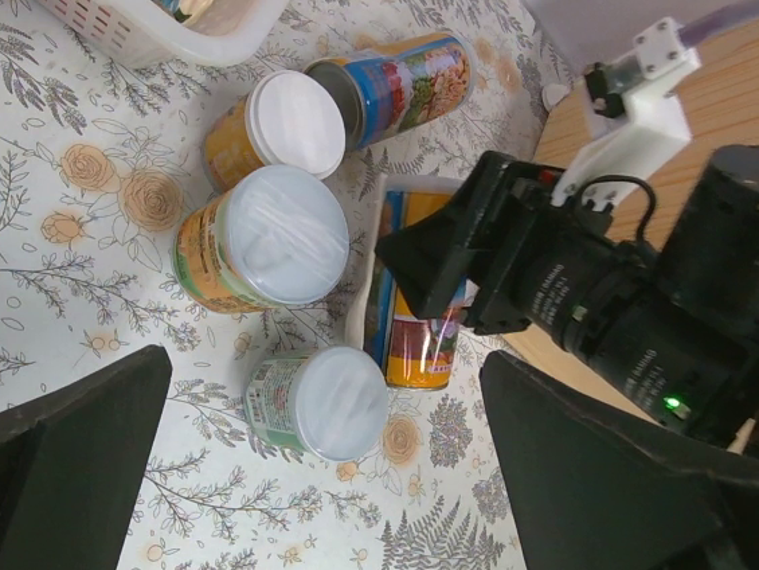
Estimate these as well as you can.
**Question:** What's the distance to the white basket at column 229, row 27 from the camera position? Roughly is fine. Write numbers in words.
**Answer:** two hundred fifty-seven millimetres

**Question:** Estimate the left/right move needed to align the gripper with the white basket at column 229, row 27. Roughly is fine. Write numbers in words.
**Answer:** left by forty-seven millimetres

